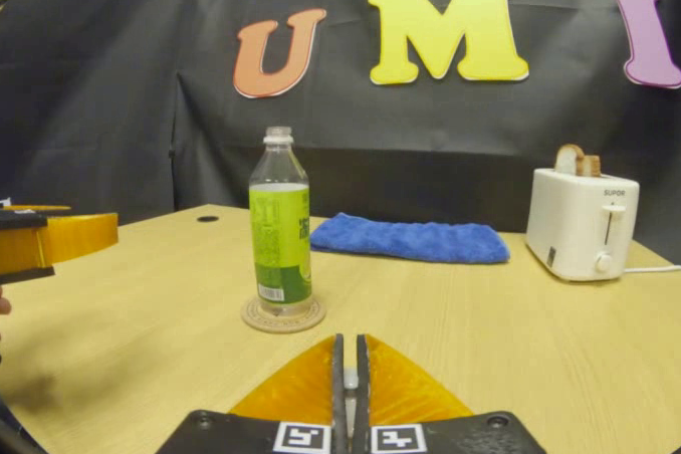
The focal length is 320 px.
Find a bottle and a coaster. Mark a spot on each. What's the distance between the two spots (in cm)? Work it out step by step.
Bottle: pixel (278, 178), depth ≈ 28.6 cm
Coaster: pixel (274, 323), depth ≈ 29.7 cm
Offset across the image ≈ 16.7 cm
Depth offset = 29.7 - 28.6 = 1.1 cm
Straight-line distance = sqrt(offset across the image^2 + depth offset^2) = sqrt(16.7^2 + 1.1^2) = 16.7 cm
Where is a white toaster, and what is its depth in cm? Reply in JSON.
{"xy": [582, 216], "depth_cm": 35.2}
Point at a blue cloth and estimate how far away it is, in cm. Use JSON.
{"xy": [421, 241], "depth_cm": 54.3}
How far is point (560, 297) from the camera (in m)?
0.332
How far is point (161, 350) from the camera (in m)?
0.230
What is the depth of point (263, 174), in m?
0.286
